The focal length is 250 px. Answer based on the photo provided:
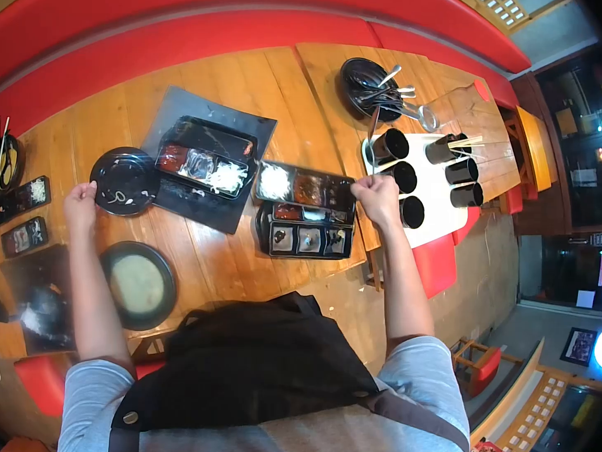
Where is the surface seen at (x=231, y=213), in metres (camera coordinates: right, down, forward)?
(-0.131, -0.023, 0.468)

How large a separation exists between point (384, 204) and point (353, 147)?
0.278m

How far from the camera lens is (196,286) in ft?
1.571

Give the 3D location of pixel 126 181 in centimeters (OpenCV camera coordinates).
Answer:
(-32.7, -8.7, 38.9)

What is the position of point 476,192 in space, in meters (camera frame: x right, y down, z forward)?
(0.546, -0.097, 0.633)

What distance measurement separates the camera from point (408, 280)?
367 mm

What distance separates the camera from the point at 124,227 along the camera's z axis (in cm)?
43.4

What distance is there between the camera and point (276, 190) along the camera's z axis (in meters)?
0.416

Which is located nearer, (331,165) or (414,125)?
(331,165)

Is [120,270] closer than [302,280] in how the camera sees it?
Yes

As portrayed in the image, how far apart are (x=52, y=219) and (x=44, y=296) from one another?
0.184 metres

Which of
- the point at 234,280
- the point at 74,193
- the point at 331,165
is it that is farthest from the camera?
the point at 331,165

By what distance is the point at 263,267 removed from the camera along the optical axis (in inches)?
20.88

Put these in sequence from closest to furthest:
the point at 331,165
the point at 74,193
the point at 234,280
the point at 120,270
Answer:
the point at 74,193, the point at 120,270, the point at 234,280, the point at 331,165

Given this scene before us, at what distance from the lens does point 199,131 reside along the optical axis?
1.512 ft

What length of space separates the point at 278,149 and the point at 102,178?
379mm

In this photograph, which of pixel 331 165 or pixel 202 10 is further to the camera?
pixel 202 10

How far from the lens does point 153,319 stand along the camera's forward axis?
39.4 centimetres

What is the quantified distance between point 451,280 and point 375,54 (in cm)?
105.5

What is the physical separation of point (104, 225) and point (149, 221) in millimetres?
114

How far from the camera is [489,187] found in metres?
0.818

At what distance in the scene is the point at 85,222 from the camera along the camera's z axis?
0.911 feet

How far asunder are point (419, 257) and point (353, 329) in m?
0.612
